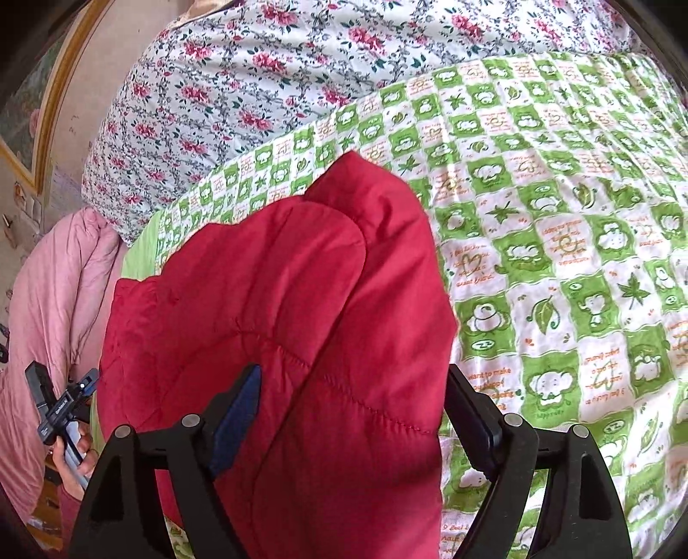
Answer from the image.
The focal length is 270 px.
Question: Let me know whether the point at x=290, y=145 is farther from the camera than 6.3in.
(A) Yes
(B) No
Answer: A

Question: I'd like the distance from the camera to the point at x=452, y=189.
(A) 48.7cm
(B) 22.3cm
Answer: B

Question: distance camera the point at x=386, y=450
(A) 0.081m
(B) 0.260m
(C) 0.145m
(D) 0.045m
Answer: A

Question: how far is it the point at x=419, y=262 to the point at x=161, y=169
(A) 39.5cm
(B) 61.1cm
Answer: B

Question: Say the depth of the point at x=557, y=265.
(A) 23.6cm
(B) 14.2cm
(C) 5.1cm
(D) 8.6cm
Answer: B

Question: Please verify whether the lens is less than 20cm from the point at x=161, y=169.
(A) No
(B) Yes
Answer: A

